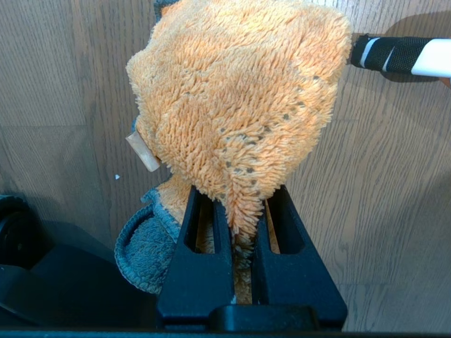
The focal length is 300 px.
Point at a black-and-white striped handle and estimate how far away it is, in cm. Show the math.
Pixel: (383, 54)
Edge pixels: (389, 71), (392, 37)
Apparent size = √((392 − 389)² + (71 − 37)²) = 34 px
Physical size ≈ 3.3 cm
Distance from the camera = focal length × physical size / apparent size = 300 × 3.3 / 34 = 29.1 cm
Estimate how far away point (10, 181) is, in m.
0.468
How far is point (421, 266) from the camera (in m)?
0.519
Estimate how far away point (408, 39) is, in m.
0.284
